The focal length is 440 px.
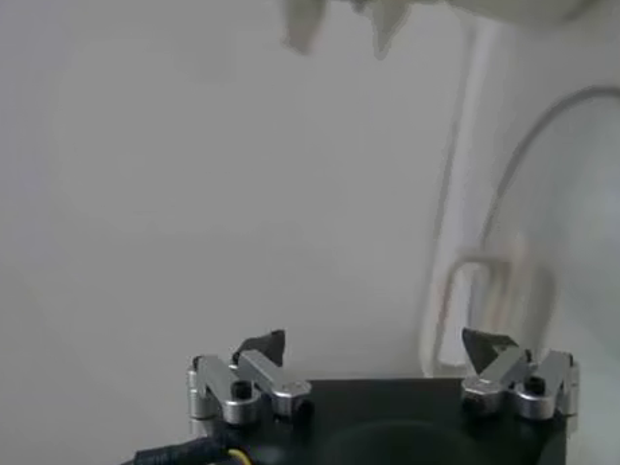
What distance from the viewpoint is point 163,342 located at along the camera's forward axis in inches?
29.70

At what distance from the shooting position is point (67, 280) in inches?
29.59

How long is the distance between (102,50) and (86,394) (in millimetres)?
566

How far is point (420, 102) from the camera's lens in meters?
0.615

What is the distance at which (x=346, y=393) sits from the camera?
0.169 m

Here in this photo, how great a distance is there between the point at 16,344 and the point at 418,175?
2.386ft

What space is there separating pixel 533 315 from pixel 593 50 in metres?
0.173

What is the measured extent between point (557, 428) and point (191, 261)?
636 mm

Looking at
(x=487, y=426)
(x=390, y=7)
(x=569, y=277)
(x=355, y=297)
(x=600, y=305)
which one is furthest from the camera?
(x=355, y=297)

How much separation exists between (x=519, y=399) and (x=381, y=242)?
520 millimetres

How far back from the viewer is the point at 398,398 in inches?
6.32

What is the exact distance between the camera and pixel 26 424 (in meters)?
0.828

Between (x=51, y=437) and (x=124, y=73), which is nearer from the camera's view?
(x=124, y=73)

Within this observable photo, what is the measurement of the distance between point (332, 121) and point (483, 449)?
1.831 feet

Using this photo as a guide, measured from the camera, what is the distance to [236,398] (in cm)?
15.6

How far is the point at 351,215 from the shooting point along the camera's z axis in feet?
2.177

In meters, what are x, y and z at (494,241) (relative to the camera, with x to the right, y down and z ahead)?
(0.161, 0.008, 0.372)

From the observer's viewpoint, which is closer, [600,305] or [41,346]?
[600,305]

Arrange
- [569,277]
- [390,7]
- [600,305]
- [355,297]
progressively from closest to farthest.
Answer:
[600,305], [569,277], [390,7], [355,297]

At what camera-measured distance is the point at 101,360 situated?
2.553ft

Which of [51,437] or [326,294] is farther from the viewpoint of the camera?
[51,437]

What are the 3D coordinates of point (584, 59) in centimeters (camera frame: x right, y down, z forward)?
(17.5, -11.1, 26.5)

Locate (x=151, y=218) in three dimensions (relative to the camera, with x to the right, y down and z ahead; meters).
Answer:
(-0.244, -0.022, 0.709)
